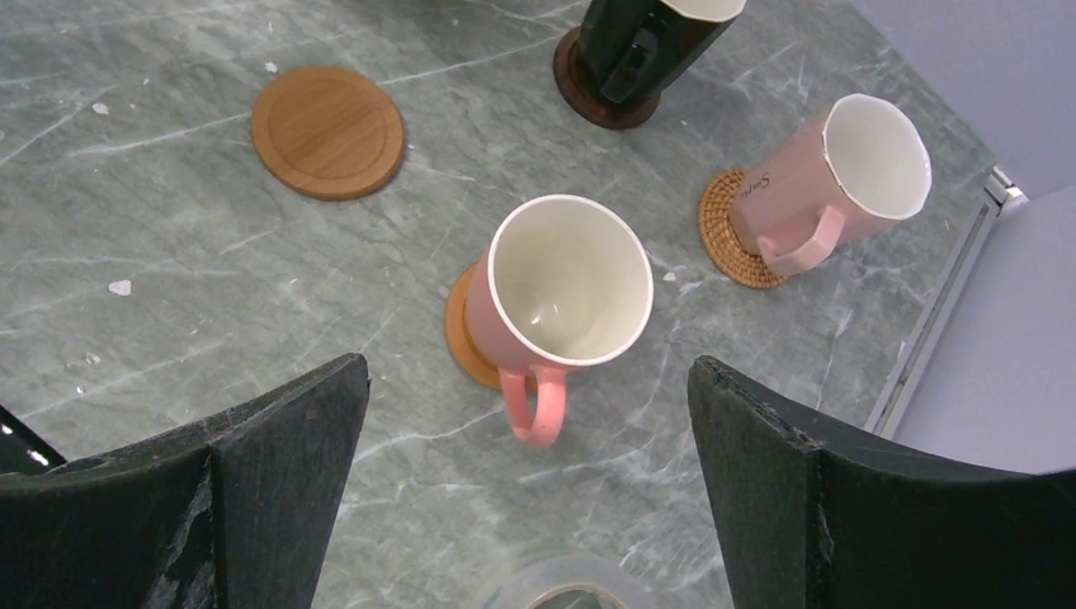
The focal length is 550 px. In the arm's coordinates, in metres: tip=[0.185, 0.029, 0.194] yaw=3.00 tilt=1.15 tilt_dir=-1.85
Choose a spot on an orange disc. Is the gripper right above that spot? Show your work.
Orange disc: at (326, 123)
Where the gripper would land: (442, 413)
Gap right in the image ≈ -0.082 m
Gap up in the image ≈ 0.175 m
Image right, in the arm's axes = (cos(yaw), sin(yaw)) = (cos(3.00), sin(3.00)) = (-0.990, 0.141)
Image up, in the arm's axes = (-sin(yaw), cos(yaw)) = (-0.141, -0.990)
Move = gap right * image right + gap up * image up = -0.082 * (-0.990, 0.141) + 0.175 * (-0.141, -0.990) = (0.057, -0.185) m
Target = tip + move = (0.185, 0.029) + (0.057, -0.185) = (0.242, -0.156) m
Length of the move = sqrt(0.057^2 + (-0.185)^2) = 0.194 m
Lined up (within 0.02 m)? 0.194 >= 0.02, so no
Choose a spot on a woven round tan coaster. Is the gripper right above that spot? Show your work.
Woven round tan coaster: at (741, 265)
Where the gripper would land: (442, 413)
Gap right in the image ≈ 0.219 m
Gap up in the image ≈ 0.115 m
Image right, in the arm's axes = (cos(yaw), sin(yaw)) = (cos(3.00), sin(3.00)) = (-0.990, 0.141)
Image up, in the arm's axes = (-sin(yaw), cos(yaw)) = (-0.141, -0.990)
Move = gap right * image right + gap up * image up = 0.219 * (-0.990, 0.141) + 0.115 * (-0.141, -0.990) = (-0.233, -0.083) m
Target = tip + move = (0.185, 0.029) + (-0.233, -0.083) = (-0.048, -0.054) m
Length of the move = sqrt((-0.233)^2 + (-0.083)^2) = 0.247 m
Lined up (within 0.02 m)? 0.247 >= 0.02, so no
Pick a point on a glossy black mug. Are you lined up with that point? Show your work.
Glossy black mug: at (643, 37)
Where the gripper would land: (442, 413)
Gap right in the image ≈ 0.094 m
Gap up in the image ≈ 0.211 m
Image right, in the arm's axes = (cos(yaw), sin(yaw)) = (cos(3.00), sin(3.00)) = (-0.990, 0.141)
Image up, in the arm's axes = (-sin(yaw), cos(yaw)) = (-0.141, -0.990)
Move = gap right * image right + gap up * image up = 0.094 * (-0.990, 0.141) + 0.211 * (-0.141, -0.990) = (-0.123, -0.196) m
Target = tip + move = (0.185, 0.029) + (-0.123, -0.196) = (0.062, -0.167) m
Length of the move = sqrt((-0.123)^2 + (-0.196)^2) = 0.231 m
Lined up (within 0.02 m)? 0.231 >= 0.02, so no
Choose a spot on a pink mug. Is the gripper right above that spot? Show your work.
Pink mug: at (786, 221)
Where the gripper would land: (442, 413)
Gap right in the image ≈ 0.207 m
Gap up in the image ≈ 0.123 m
Image right, in the arm's axes = (cos(yaw), sin(yaw)) = (cos(3.00), sin(3.00)) = (-0.990, 0.141)
Image up, in the arm's axes = (-sin(yaw), cos(yaw)) = (-0.141, -0.990)
Move = gap right * image right + gap up * image up = 0.207 * (-0.990, 0.141) + 0.123 * (-0.141, -0.990) = (-0.222, -0.093) m
Target = tip + move = (0.185, 0.029) + (-0.222, -0.093) = (-0.037, -0.064) m
Length of the move = sqrt((-0.222)^2 + (-0.093)^2) = 0.241 m
Lined up (within 0.02 m)? 0.241 >= 0.02, so no
